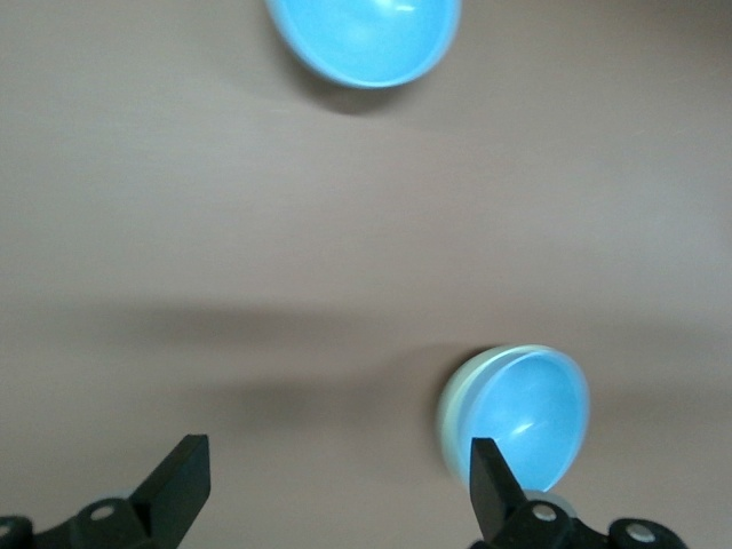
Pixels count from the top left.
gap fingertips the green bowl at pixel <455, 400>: 9 in
